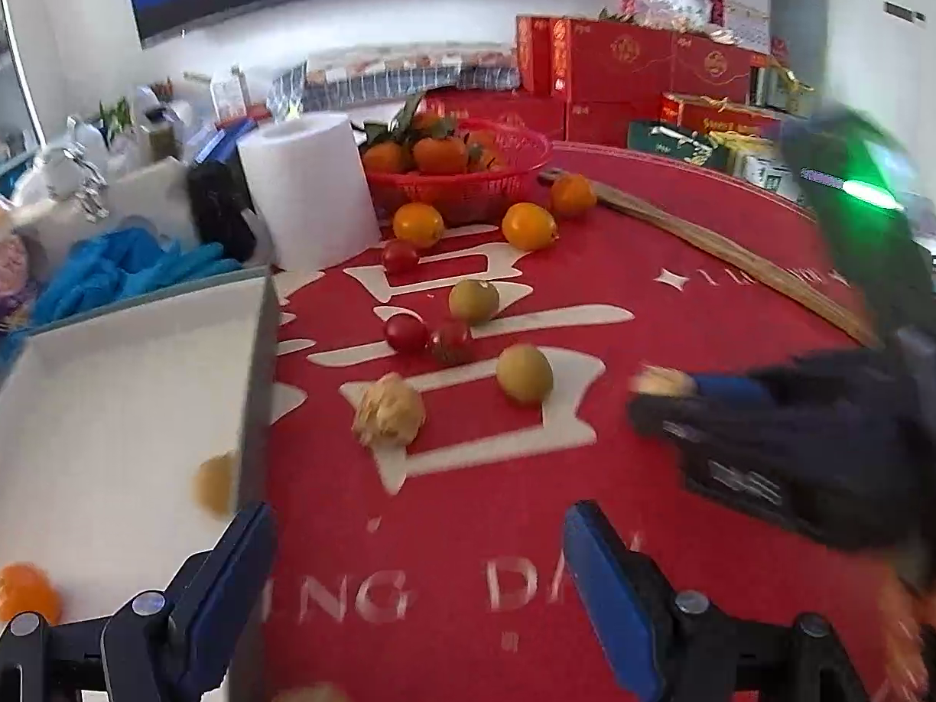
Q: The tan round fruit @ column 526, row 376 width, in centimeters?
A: It's about 2.5 cm across.
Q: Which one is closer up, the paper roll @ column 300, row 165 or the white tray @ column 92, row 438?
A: Closer: the white tray
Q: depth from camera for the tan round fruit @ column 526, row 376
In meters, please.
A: Depth: 0.205 m.
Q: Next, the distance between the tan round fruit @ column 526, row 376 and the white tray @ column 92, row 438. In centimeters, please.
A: Looks like 24.1 cm.
